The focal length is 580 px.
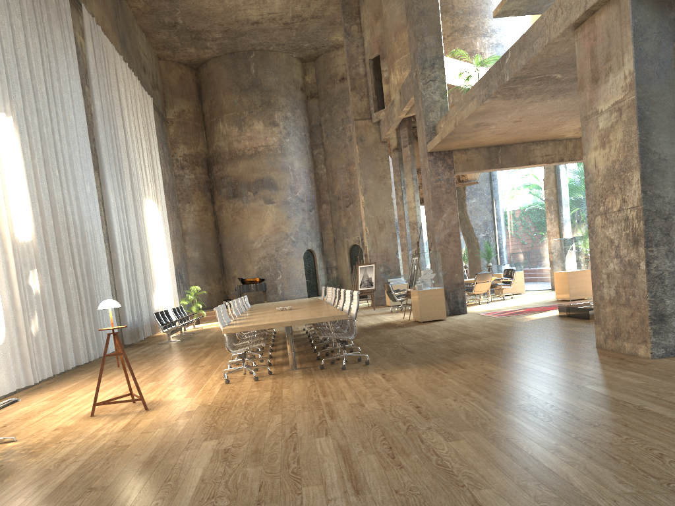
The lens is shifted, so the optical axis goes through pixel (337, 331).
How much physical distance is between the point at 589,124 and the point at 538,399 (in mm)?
3748

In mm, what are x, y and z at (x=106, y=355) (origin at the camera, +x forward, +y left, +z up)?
(6577, 2623, -274)

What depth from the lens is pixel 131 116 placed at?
60.3ft

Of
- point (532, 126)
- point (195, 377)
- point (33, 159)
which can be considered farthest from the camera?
point (532, 126)

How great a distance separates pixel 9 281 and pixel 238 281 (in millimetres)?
18277

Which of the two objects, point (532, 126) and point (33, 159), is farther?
point (532, 126)

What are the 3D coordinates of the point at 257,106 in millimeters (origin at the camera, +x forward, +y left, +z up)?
(25958, 3589, 10082)

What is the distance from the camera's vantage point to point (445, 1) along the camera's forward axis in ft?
52.5

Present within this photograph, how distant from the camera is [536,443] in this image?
12.8ft

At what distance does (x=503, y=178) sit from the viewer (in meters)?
22.2

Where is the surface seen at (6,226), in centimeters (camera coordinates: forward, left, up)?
(892, 510, 161)

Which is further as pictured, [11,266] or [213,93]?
[213,93]

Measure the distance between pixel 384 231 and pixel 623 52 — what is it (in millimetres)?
14508

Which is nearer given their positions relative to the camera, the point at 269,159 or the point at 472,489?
the point at 472,489

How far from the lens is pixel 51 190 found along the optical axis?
11.0m

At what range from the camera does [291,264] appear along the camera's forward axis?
26.8 metres

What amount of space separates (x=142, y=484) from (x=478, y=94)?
9.29 metres

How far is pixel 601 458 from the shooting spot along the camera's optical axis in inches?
137

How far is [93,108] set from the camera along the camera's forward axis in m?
14.6

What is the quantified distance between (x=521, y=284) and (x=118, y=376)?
43.3 ft

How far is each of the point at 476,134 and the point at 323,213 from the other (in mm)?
16912

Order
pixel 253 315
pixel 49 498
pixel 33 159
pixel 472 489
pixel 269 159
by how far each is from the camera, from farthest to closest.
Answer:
pixel 269 159 > pixel 33 159 > pixel 253 315 > pixel 49 498 > pixel 472 489

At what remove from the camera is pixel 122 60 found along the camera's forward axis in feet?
58.5
